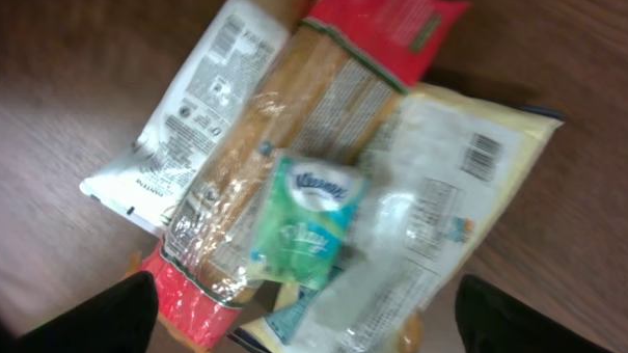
Where is the packet at (316, 189) left-right relative to the gripper fingers, and how far in cm? Count right as positive. Answer: 0.5
What advance is still needed to bring the fingertips level with the packet at (316, 189) in cm? Answer: 9.1
